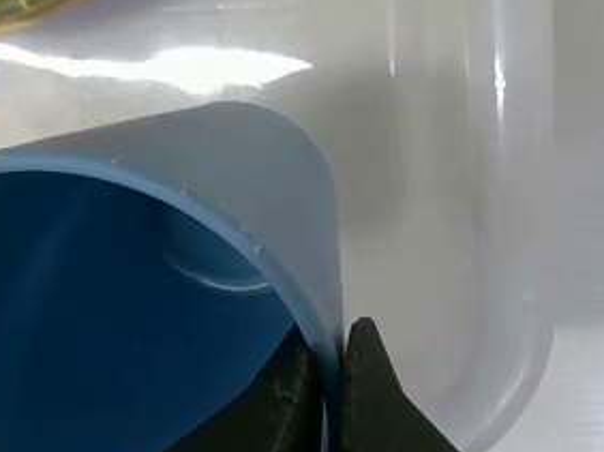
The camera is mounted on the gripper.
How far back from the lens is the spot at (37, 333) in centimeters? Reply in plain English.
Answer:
The z-distance from the camera to the spot at (37, 333) is 18.3 cm.
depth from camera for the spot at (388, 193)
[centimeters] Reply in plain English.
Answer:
In this image, the depth of the spot at (388, 193) is roughly 31.3 cm.
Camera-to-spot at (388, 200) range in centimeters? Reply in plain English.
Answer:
The spot at (388, 200) appears at a camera distance of 31.4 cm.
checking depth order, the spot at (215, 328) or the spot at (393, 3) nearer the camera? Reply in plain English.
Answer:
The spot at (215, 328) and the spot at (393, 3) differ in depth, and the closer of them is the spot at (215, 328).
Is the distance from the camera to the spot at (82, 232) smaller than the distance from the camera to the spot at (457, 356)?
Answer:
Yes
